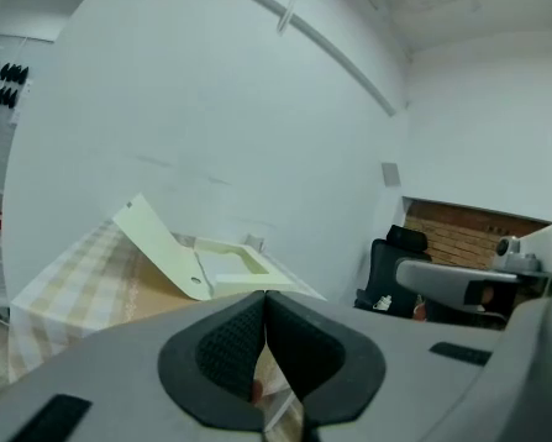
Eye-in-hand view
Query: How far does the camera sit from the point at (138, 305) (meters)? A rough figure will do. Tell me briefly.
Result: Somewhere near 0.3m.
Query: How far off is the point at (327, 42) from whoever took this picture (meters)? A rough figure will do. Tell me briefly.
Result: About 0.9m from the camera.
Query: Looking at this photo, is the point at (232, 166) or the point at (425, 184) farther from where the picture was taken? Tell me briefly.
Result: The point at (425, 184).
